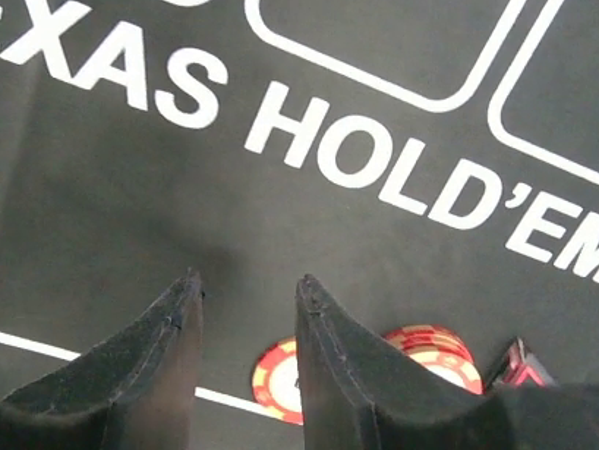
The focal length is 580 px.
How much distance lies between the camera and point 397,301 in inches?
8.02

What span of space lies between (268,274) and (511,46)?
0.333 feet

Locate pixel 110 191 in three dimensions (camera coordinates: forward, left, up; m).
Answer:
(0.172, 0.058, 0.010)

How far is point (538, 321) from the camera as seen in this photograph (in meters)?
0.215

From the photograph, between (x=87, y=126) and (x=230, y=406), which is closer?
(x=87, y=126)

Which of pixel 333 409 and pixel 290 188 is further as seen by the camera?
pixel 290 188

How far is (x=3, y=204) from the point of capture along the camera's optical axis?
17.0cm

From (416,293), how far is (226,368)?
0.238 feet

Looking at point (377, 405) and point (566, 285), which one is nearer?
point (377, 405)

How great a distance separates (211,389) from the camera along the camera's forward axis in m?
0.211

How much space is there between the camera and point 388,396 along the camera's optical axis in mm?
75

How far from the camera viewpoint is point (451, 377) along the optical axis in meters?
0.200

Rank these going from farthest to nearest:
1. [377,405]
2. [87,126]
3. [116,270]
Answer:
[116,270], [87,126], [377,405]

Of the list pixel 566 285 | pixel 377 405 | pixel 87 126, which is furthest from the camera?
pixel 566 285

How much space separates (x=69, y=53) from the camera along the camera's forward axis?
15.3 centimetres

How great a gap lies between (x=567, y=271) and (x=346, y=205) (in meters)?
0.084

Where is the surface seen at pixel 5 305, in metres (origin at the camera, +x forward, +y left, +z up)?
(0.185, 0.099, -0.027)

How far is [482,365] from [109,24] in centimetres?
17.5

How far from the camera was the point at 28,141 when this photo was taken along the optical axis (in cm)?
16.2

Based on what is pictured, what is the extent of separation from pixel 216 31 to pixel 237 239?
65mm

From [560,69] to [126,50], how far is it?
4.96 inches

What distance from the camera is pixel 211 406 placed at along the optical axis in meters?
0.215

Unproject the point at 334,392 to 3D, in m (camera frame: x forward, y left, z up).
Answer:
(0.081, -0.005, -0.023)
